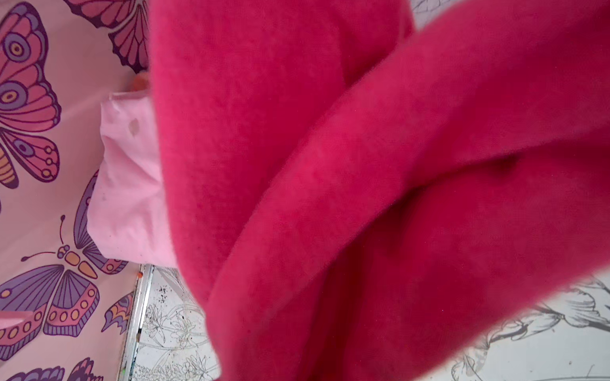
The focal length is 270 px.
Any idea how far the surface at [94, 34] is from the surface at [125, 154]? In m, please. approximately 0.159m
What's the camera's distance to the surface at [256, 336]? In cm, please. approximately 6.9cm
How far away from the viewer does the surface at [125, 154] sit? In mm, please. approximately 302mm
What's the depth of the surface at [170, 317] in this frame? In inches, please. approximately 14.4in
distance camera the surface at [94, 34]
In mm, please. approximately 320mm
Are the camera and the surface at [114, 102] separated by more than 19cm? yes
